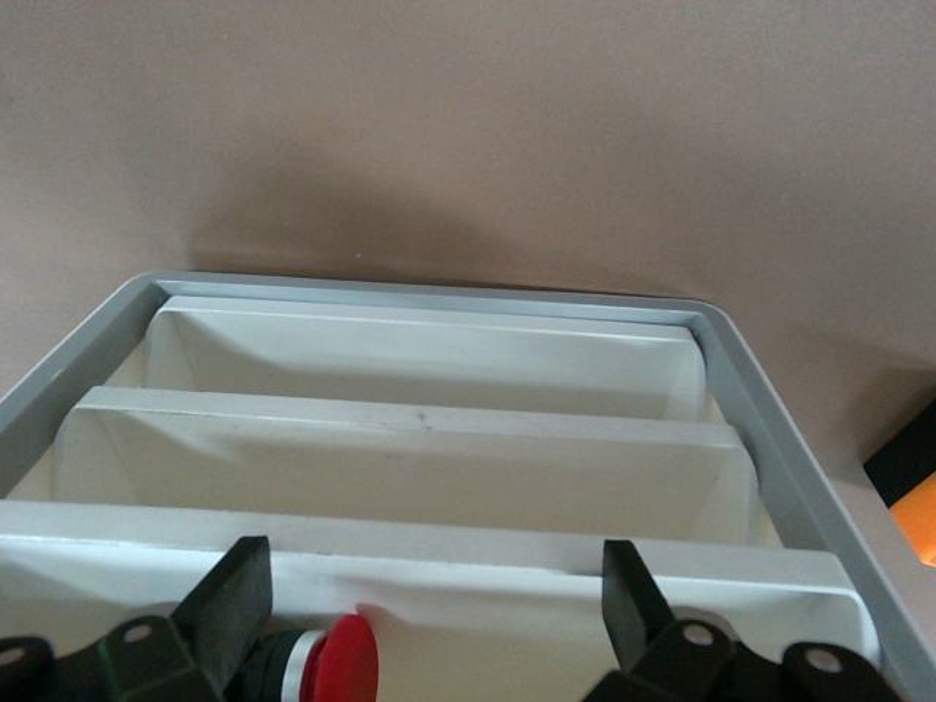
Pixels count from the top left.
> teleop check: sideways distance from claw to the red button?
2.3 cm to the left
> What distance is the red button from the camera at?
14.9 cm
